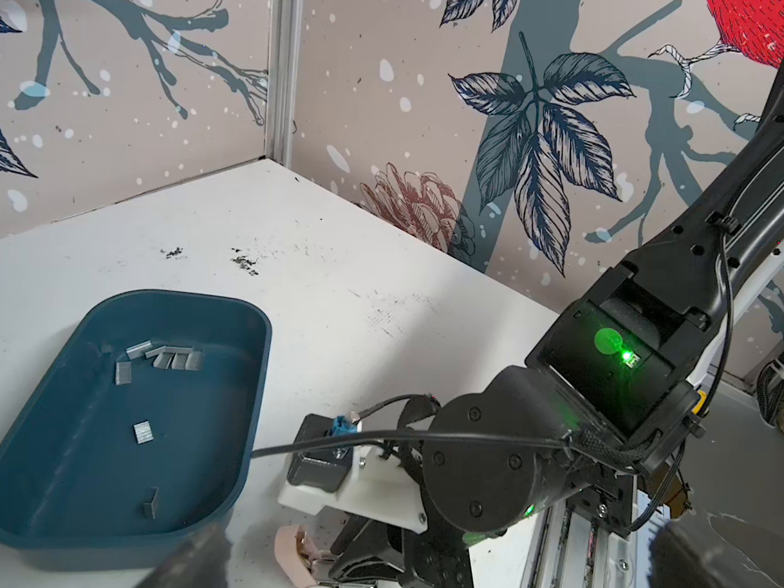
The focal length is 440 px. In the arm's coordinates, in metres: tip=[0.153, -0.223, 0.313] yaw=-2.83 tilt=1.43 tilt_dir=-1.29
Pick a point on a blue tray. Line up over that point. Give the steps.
Blue tray: at (69, 482)
Where the gripper would land: below the picture
Gap right in the picture: about -0.230 m
Gap up in the picture: about 0.164 m
Picture right, in the arm's axes = (cos(yaw), sin(yaw)) = (cos(-2.83), sin(-2.83)) = (-0.952, -0.307)
Picture up, in the arm's axes = (-sin(yaw), cos(yaw)) = (0.307, -0.952)
Move = gap right * picture right + gap up * picture up = -0.230 * (-0.952, -0.307) + 0.164 * (0.307, -0.952) = (0.269, -0.086) m
Target = tip + move = (0.153, -0.223) + (0.269, -0.086) = (0.422, -0.309) m
Length of the move = sqrt(0.269^2 + (-0.086)^2) = 0.282 m
Lined up before the move (within 0.02 m)? 0.282 >= 0.02, so no
